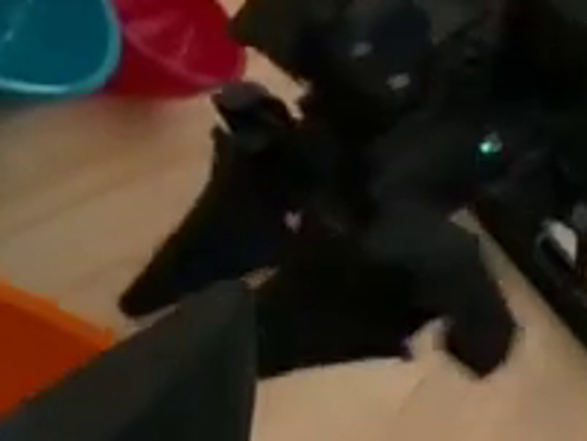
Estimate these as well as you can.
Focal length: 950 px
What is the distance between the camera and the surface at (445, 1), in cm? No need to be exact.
29

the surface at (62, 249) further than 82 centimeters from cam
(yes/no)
no

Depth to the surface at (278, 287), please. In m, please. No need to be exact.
0.31

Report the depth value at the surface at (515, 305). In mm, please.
769

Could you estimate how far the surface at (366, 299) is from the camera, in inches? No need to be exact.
11

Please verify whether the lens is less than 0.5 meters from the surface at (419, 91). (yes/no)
yes

